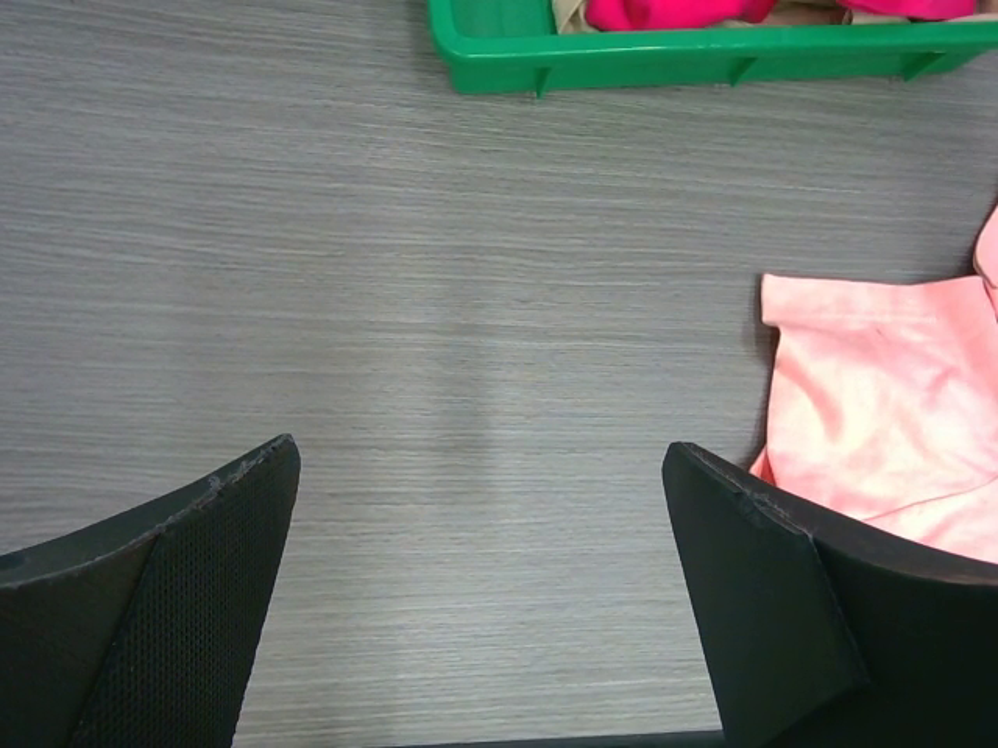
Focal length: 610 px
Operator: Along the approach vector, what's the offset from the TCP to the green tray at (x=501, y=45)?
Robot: ~23.7 centimeters.
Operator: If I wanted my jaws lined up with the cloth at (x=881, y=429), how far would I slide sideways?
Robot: Right 23.5 centimeters.
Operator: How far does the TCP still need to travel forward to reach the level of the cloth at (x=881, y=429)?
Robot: ~12.7 centimeters.
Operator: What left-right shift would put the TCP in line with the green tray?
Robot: Right 0.6 centimeters.
